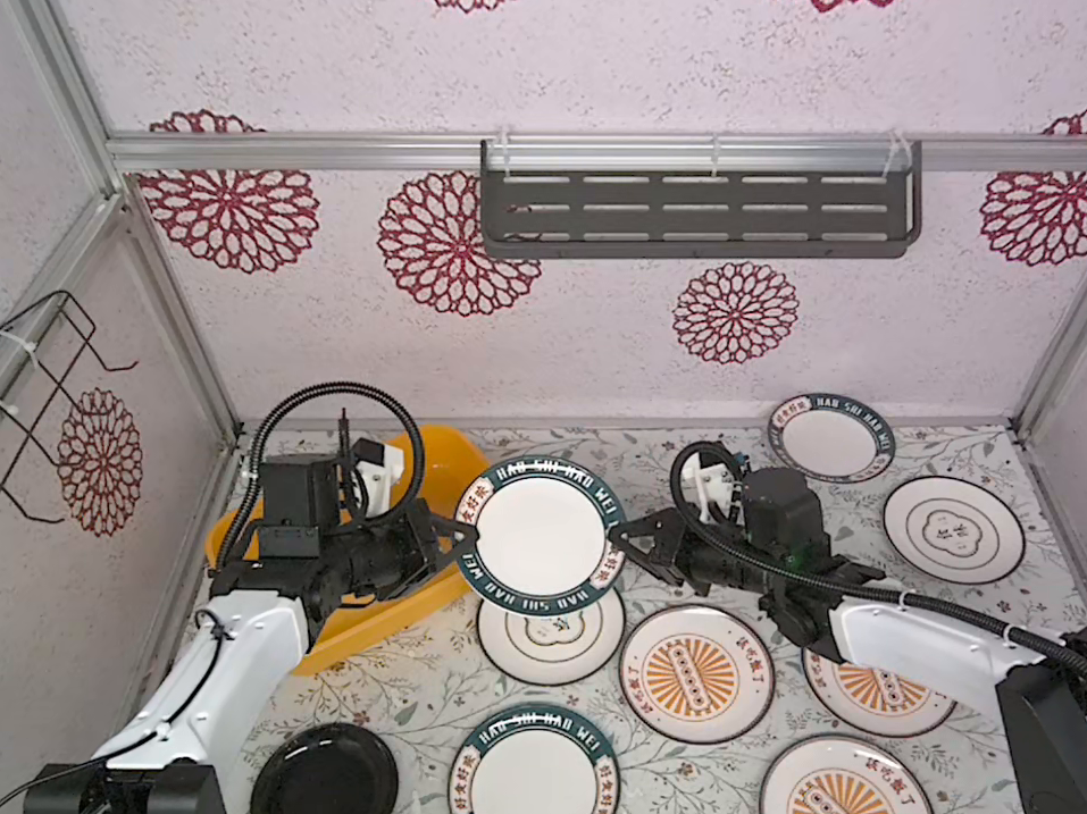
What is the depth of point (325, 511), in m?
0.703
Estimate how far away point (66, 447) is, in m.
0.910
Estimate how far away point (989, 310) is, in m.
1.149
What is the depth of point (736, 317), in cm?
116.7
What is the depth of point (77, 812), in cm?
43.4
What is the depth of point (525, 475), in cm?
88.8
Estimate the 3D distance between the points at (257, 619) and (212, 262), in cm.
67.7
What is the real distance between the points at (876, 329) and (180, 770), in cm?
102.5
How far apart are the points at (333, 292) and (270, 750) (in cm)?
58.2
